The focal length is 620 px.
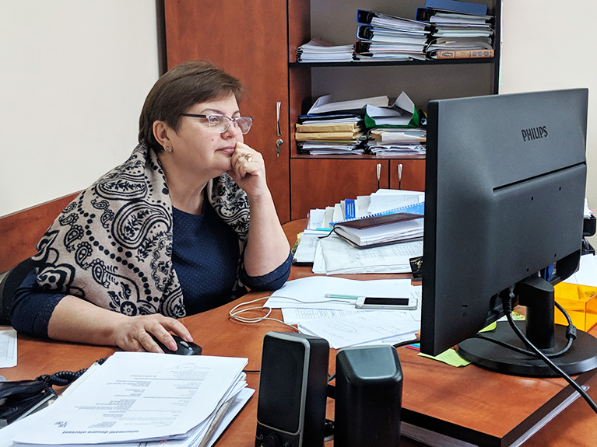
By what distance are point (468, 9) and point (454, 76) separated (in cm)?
42

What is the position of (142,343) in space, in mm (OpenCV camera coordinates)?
(-300, 231, 1194)

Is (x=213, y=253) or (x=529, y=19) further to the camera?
(x=529, y=19)

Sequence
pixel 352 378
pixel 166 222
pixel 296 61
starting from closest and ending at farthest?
pixel 352 378
pixel 166 222
pixel 296 61

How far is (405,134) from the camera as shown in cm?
300

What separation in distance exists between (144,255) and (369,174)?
1695 millimetres

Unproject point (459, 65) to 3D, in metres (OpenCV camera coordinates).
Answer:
(0.83, -0.82, 3.20)

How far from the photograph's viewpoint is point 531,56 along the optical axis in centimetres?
311

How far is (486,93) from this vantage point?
3111 millimetres

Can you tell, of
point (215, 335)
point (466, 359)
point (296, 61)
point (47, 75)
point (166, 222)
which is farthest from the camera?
point (296, 61)

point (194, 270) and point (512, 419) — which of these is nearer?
point (512, 419)

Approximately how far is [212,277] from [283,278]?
204mm

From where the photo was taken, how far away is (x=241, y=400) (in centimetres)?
100

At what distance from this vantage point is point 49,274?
4.52 ft

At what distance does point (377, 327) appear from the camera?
1.27 meters

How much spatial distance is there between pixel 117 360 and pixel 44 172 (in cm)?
141

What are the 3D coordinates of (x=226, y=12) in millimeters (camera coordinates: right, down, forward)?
(-349, -1028, 3021)

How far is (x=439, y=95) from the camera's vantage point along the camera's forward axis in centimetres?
328

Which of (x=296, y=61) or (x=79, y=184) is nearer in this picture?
(x=79, y=184)

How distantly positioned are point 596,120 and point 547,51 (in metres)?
0.42

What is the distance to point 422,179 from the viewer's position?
295cm

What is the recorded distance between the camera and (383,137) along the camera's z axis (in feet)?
9.95

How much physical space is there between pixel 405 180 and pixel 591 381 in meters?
1.99
